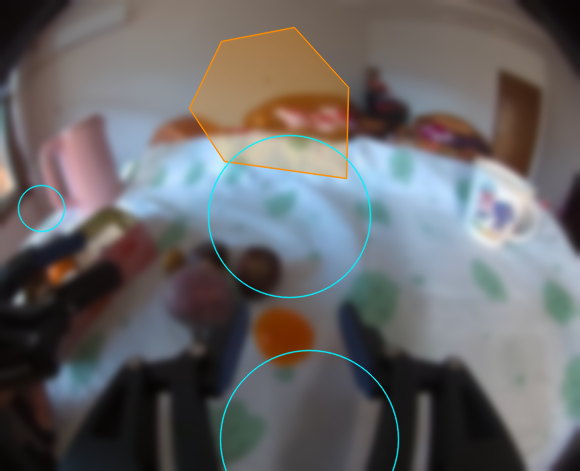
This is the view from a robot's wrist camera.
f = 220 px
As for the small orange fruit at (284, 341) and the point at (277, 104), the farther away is the point at (277, 104).
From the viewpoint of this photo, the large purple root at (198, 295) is 5.1 inches away.
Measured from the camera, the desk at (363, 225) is 9.6 inches away.
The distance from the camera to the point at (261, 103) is 94.8 inches.
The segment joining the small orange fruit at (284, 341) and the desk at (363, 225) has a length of 6.6 inches.
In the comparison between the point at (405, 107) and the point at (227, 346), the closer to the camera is the point at (227, 346).
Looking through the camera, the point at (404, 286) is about 6.9 inches away.
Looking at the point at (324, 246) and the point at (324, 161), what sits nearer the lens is the point at (324, 246).
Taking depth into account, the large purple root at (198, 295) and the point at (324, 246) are 5.3 inches apart.
